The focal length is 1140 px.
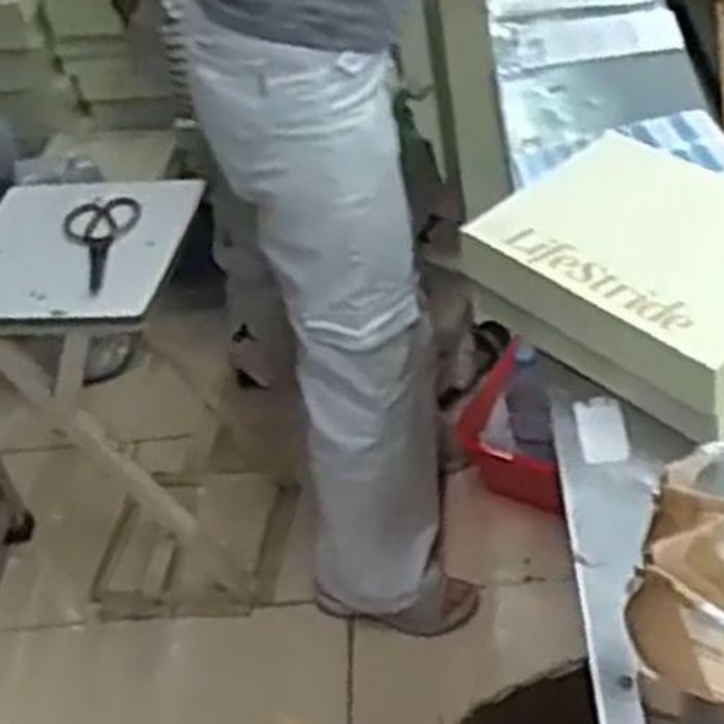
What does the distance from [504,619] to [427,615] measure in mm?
124

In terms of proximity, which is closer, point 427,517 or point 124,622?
point 427,517

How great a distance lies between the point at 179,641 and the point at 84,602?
0.256 m

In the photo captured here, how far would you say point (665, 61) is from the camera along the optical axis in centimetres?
145.9

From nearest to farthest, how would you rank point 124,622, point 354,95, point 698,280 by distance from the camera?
point 698,280
point 354,95
point 124,622

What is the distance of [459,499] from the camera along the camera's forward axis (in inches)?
80.65

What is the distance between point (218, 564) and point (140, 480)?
8.14 inches

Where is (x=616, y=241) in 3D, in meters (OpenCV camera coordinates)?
(0.225, -0.106, 0.998)

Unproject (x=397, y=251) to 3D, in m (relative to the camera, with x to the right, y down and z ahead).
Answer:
(0.045, -0.137, 1.425)

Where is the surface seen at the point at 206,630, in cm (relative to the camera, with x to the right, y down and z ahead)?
(-24.9, 43.5, 185.2)

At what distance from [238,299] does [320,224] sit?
949 mm

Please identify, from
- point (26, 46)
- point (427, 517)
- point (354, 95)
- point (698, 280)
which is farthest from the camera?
point (26, 46)

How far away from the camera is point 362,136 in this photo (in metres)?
1.328

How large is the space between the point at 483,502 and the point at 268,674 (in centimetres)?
49.6

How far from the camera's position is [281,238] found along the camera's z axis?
137.7cm

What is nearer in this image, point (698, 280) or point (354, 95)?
point (698, 280)

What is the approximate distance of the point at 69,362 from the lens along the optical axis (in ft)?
5.221

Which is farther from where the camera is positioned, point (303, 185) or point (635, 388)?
point (303, 185)

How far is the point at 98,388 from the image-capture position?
2384 millimetres

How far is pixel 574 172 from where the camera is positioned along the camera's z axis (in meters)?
1.110

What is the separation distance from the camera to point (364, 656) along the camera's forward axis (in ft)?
5.881

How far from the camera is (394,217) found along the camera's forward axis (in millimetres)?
1405

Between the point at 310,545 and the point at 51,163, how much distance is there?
1.085m
